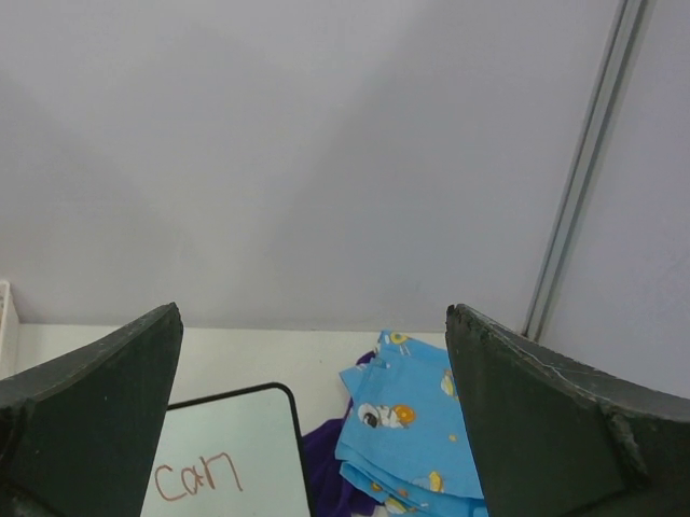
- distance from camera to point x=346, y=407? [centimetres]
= 69.1
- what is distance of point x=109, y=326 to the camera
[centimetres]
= 83.2
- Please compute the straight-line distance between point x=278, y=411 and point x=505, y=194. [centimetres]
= 48.9
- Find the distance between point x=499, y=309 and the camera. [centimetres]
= 85.4
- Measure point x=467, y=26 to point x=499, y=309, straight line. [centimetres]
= 47.7
